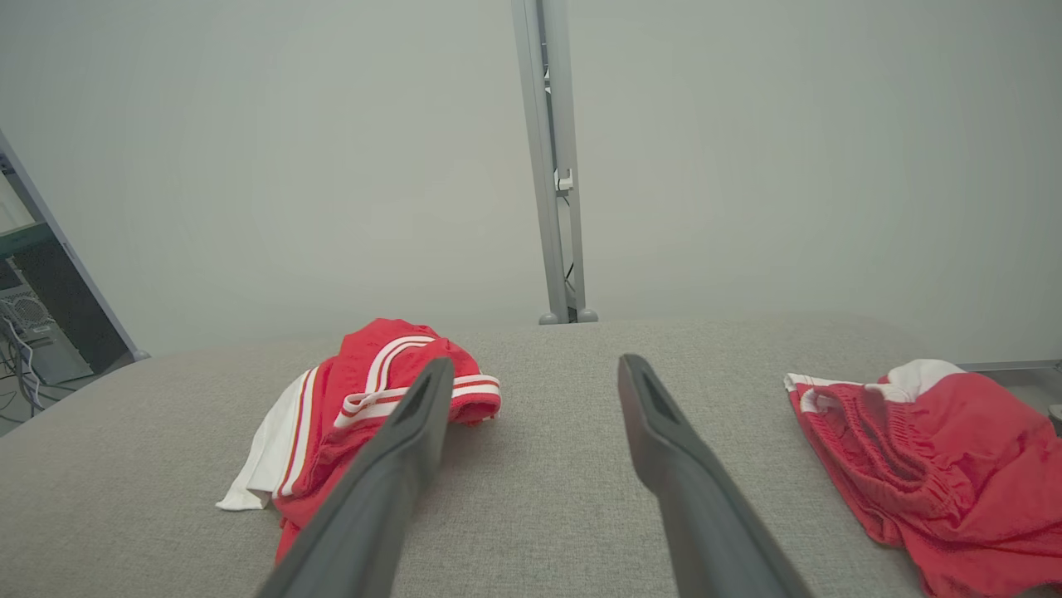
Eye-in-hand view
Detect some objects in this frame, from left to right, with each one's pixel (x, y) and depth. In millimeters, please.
1. red and white shirt: [308, 440], 260 mm
2. metal frame post: [523, 42], 601 mm
3. metal frame post: [568, 159], 671 mm

